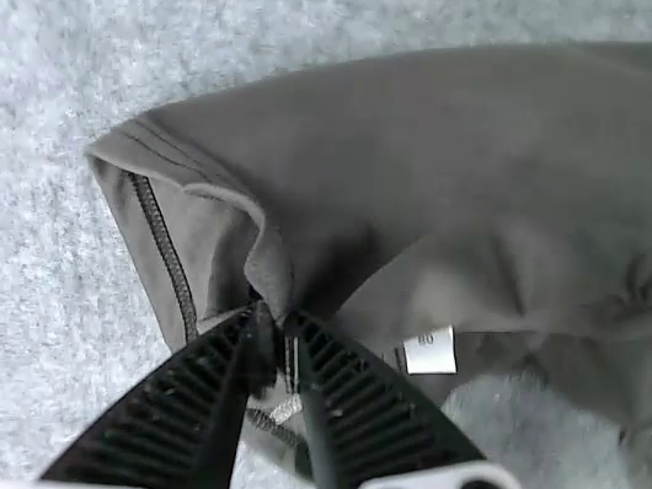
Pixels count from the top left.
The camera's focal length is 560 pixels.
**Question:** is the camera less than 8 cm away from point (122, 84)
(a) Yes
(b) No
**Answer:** b

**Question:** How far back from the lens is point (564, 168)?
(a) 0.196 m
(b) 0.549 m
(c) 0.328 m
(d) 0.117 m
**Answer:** a

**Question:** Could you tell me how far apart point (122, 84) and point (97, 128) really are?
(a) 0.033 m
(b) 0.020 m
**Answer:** b

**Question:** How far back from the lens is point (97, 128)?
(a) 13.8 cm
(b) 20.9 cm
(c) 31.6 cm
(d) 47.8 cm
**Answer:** b

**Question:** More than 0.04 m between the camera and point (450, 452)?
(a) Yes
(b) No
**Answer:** a

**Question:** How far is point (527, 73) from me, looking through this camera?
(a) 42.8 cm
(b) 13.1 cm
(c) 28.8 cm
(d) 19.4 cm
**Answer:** d

